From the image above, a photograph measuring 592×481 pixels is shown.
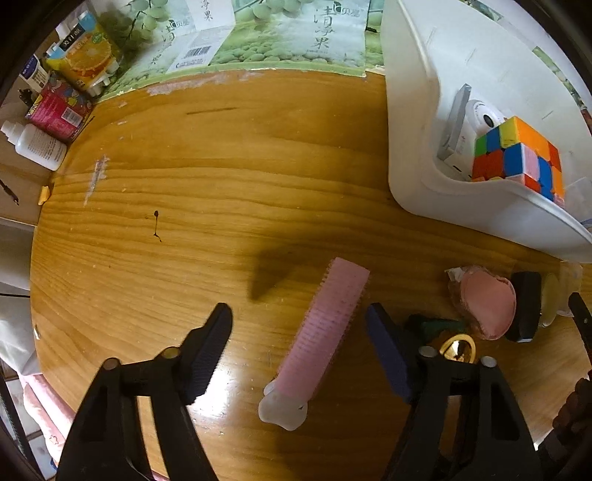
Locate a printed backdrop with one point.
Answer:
[296, 33]

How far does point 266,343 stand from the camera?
0.134 meters

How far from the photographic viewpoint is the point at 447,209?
10.3 cm

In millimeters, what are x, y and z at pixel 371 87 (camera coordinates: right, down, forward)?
(64, -136, 150)

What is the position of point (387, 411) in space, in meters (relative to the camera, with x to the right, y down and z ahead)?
(0.066, 0.120, 0.124)

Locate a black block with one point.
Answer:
(525, 307)

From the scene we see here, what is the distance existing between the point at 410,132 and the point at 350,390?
0.158m

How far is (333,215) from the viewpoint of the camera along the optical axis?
140mm

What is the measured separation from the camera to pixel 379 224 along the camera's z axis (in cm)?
13.9

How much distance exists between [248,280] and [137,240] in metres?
0.097

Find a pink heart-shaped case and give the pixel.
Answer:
(488, 307)

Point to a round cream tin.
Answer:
(551,296)

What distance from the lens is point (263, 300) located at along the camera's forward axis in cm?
13.7

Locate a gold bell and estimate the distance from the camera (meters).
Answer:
(459, 348), 0.087 meters

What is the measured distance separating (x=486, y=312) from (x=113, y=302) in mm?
288

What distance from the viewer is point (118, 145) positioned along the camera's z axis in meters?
0.158

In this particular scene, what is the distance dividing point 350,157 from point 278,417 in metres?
0.169

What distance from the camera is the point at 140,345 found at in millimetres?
137

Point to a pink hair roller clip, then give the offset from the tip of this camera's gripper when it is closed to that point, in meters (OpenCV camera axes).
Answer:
[326,333], offset (0.015, 0.009, -0.020)

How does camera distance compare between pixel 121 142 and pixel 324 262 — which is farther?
pixel 121 142

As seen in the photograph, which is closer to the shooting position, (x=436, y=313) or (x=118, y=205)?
(x=436, y=313)

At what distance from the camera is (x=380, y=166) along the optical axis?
0.143 metres
